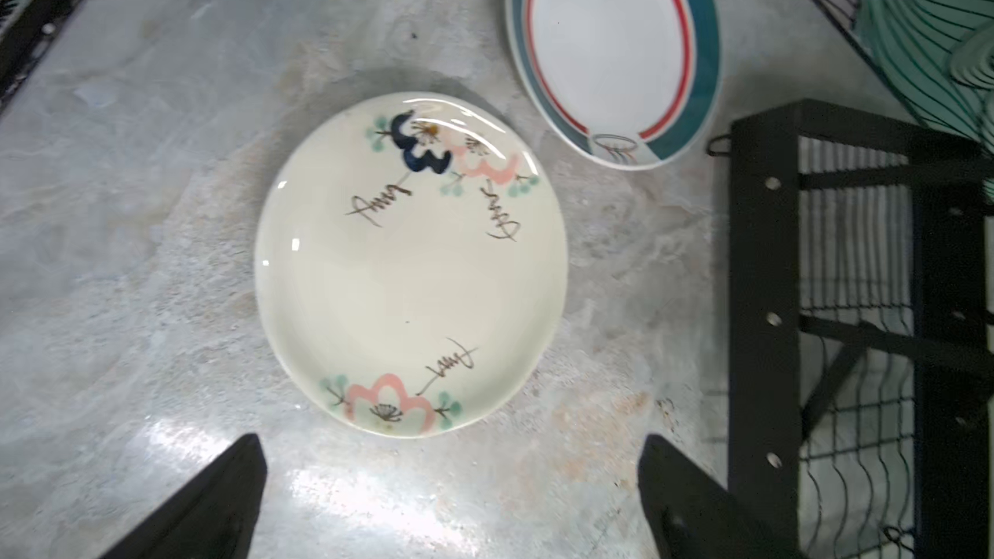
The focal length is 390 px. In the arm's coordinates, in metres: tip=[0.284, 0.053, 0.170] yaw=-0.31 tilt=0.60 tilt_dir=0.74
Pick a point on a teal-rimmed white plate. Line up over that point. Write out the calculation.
Teal-rimmed white plate: at (611, 19)
Where the gripper would land: (370, 323)
Error right in the image: about 0.191 m
Error up in the image: about 0.217 m
Image right, in the arm's axes = (cos(yaw), sin(yaw)) = (cos(-0.31), sin(-0.31)) = (0.952, -0.305)
Image up, in the arm's axes = (-sin(yaw), cos(yaw)) = (0.305, 0.952)
Move = error right * image right + error up * image up = 0.191 * (0.952, -0.305) + 0.217 * (0.305, 0.952) = (0.248, 0.148) m
New position = tip + move = (0.284, 0.053) + (0.248, 0.148) = (0.532, 0.201) m
Length of the move = sqrt(0.248^2 + 0.148^2) = 0.289 m
Lined up before moving (within 0.02 m)? 0.289 >= 0.02, so no
